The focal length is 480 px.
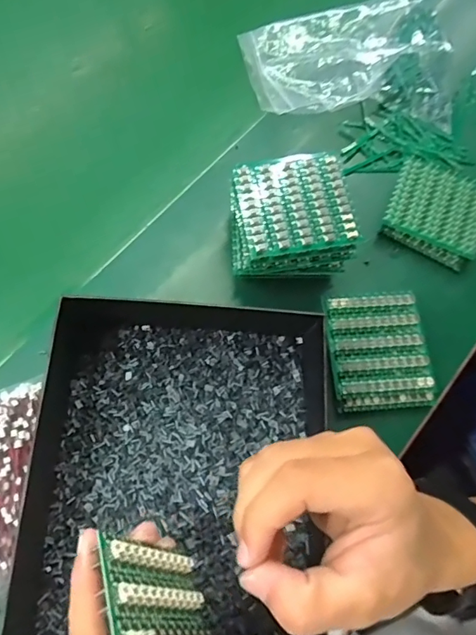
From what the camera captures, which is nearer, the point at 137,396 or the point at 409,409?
the point at 137,396

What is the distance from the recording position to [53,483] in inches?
13.28

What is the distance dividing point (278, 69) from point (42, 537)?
45.3 centimetres

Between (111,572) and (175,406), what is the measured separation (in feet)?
0.48

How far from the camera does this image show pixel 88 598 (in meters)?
0.21

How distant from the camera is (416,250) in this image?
46.6cm

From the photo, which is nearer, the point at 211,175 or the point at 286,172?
the point at 286,172

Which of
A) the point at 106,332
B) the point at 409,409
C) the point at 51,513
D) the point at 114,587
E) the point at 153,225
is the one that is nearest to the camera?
the point at 114,587

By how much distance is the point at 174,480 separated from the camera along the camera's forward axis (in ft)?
1.06

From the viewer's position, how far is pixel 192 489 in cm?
32.2

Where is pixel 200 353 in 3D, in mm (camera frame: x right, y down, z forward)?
(-29, 27, 368)

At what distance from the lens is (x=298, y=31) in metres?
0.54

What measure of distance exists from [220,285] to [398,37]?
344 mm

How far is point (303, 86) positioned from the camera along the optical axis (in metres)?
0.47

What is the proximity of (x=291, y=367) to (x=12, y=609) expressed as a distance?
0.24 m

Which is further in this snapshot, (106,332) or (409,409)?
(409,409)

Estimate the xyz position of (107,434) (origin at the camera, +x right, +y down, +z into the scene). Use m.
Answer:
(-0.093, 0.083, 0.344)

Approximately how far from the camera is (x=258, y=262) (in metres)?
0.38

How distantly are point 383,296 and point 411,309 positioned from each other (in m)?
0.03

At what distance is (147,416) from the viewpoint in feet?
1.14

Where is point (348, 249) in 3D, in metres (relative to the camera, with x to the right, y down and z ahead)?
(0.088, -0.055, 0.387)

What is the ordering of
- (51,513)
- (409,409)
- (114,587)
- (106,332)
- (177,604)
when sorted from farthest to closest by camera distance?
1. (409,409)
2. (106,332)
3. (51,513)
4. (177,604)
5. (114,587)

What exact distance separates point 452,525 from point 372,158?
1.176ft
